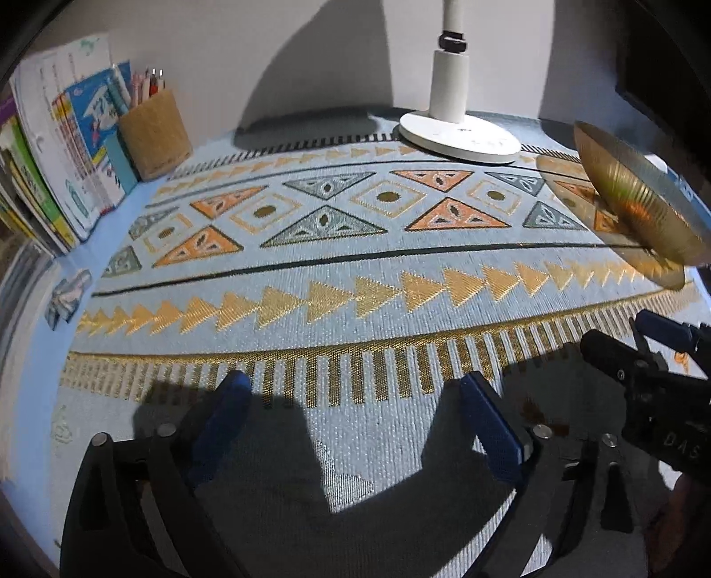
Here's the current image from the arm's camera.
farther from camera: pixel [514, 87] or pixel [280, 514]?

pixel [514, 87]

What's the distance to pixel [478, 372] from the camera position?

0.103 m

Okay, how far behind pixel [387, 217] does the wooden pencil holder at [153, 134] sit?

0.060 m

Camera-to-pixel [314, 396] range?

0.116 m

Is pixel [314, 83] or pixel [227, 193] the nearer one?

pixel [227, 193]

